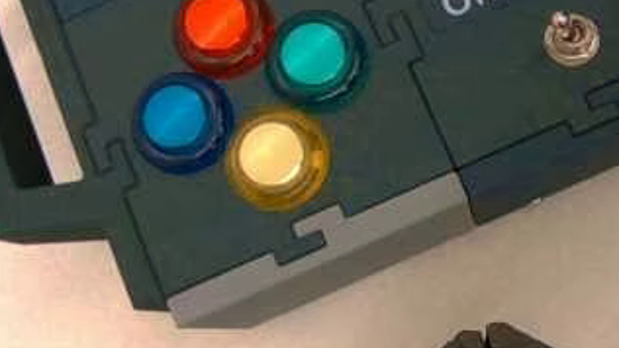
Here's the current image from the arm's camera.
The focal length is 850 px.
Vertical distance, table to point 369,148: 0.08 m
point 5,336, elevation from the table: 0.00 m
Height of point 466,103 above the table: 0.08 m
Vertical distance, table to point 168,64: 0.09 m
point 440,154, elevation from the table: 0.08 m
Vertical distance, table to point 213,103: 0.09 m
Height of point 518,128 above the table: 0.08 m
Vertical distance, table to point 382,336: 0.00 m
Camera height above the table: 0.34 m
